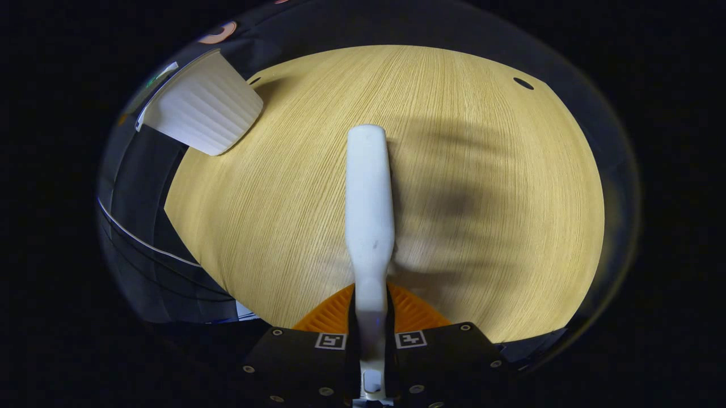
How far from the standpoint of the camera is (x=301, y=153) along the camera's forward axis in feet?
0.678

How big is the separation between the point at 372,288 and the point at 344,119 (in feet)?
0.707

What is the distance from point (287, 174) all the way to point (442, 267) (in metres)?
0.204

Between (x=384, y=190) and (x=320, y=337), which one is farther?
(x=384, y=190)

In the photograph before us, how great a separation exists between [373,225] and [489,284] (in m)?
0.131

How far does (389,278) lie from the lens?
0.152 metres

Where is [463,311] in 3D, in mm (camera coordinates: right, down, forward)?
(94, 110, 126)

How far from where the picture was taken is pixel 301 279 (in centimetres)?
16.9

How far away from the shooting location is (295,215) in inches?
7.40

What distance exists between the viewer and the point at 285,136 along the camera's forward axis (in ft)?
0.733

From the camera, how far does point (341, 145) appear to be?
19.6 centimetres

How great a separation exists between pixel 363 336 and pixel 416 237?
103 millimetres

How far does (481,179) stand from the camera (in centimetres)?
15.1

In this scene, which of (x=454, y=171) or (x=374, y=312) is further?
(x=454, y=171)

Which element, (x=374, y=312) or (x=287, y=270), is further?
(x=287, y=270)

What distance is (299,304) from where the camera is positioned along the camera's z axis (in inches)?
6.40

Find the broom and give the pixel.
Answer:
[370,204]

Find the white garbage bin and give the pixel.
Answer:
(201, 110)

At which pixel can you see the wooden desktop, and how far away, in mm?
(482, 187), 150 mm

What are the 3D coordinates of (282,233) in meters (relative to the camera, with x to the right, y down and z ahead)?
(-0.091, 0.031, 0.187)
